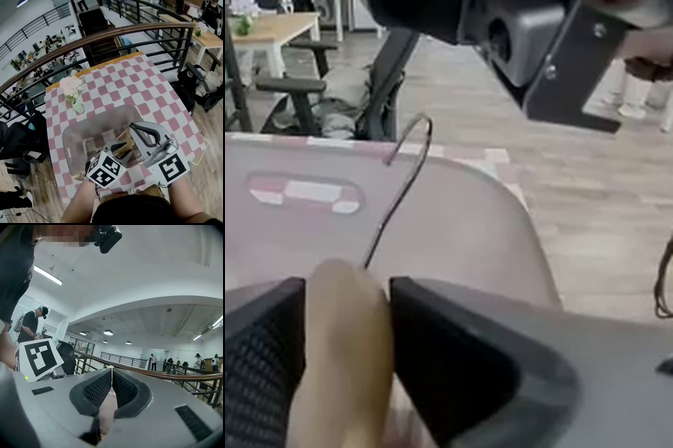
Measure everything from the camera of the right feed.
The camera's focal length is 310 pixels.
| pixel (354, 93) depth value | 125.7 cm |
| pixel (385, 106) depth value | 127.1 cm |
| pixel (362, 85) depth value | 127.7 cm |
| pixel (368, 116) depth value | 121.4 cm |
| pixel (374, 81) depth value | 126.5 cm |
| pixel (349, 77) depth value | 128.0 cm |
